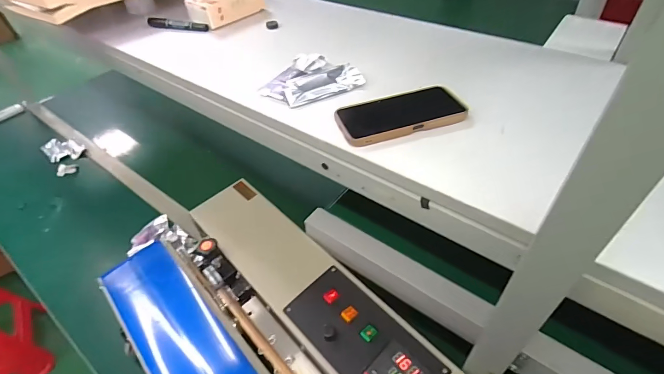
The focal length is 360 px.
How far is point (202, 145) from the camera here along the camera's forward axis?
1.263m

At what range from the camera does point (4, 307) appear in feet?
4.922

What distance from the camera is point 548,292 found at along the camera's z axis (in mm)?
315

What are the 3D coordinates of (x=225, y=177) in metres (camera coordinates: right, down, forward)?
(-0.374, -0.034, 1.261)

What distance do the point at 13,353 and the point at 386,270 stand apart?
163.9 centimetres

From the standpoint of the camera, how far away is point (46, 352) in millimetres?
1490

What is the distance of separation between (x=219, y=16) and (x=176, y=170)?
2.396 ft

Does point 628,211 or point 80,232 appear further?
point 80,232

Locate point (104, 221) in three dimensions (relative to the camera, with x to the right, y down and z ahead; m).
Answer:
(-0.688, 0.104, 1.093)

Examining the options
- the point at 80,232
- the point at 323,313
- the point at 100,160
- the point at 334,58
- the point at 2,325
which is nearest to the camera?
the point at 323,313

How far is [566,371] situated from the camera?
455 mm

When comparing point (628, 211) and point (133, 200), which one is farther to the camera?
point (133, 200)

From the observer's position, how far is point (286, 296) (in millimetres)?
587

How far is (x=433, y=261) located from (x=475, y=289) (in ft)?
0.258

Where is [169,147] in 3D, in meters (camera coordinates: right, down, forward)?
(-0.586, -0.142, 1.291)

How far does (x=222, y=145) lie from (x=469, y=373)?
1.021 meters

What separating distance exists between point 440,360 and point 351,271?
0.191 metres

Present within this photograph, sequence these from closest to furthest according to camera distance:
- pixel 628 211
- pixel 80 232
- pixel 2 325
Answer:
pixel 628 211
pixel 80 232
pixel 2 325

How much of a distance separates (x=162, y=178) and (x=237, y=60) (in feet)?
2.765

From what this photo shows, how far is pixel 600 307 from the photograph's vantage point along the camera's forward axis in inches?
13.18

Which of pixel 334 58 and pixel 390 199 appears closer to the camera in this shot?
pixel 390 199

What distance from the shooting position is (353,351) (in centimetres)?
52.4

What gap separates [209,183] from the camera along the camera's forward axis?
4.193 ft
